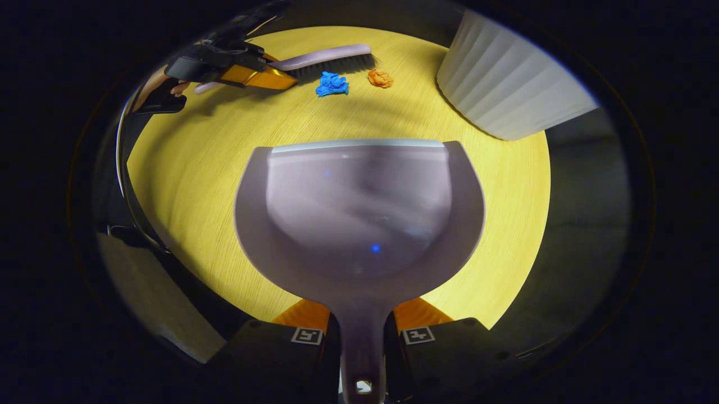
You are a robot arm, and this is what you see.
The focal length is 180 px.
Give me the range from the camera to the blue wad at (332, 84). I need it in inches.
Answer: 7.6 in.
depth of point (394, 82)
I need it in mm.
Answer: 219 mm.
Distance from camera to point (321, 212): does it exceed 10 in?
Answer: No.
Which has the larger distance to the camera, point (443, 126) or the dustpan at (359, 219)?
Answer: Point (443, 126).
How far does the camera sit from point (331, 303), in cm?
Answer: 10.2 cm.
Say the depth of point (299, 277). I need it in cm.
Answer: 12.4 cm.
